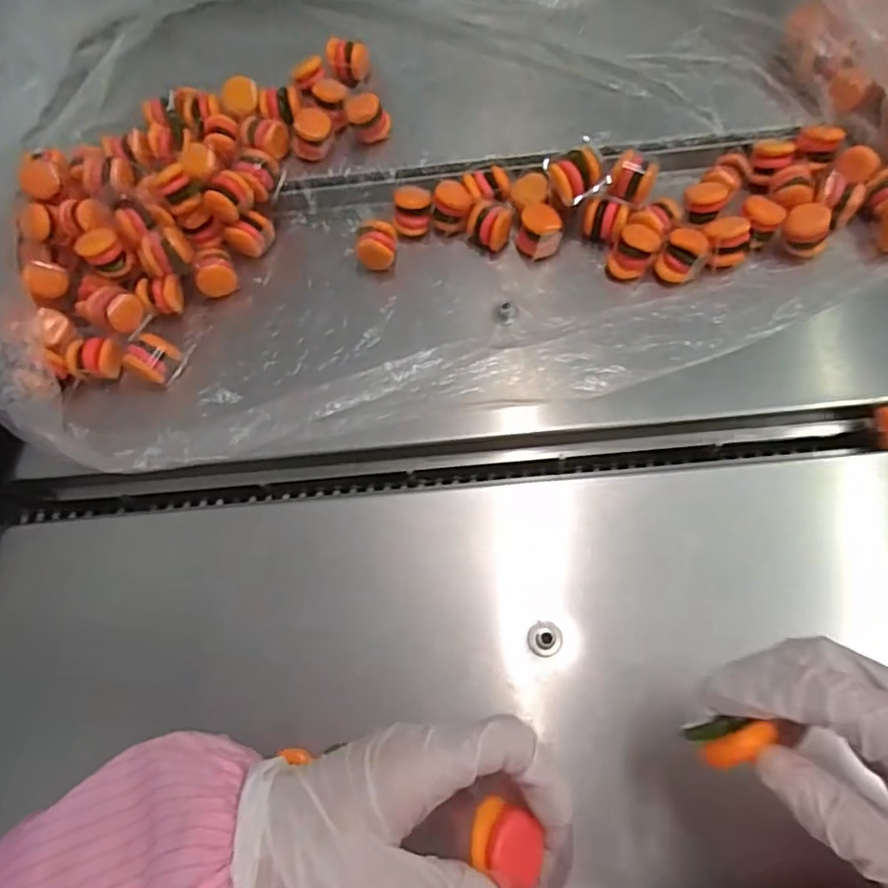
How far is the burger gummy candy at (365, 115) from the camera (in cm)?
47.5
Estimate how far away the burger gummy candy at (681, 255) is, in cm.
42.5
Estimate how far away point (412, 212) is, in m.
0.451
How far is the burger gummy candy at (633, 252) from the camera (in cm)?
43.1
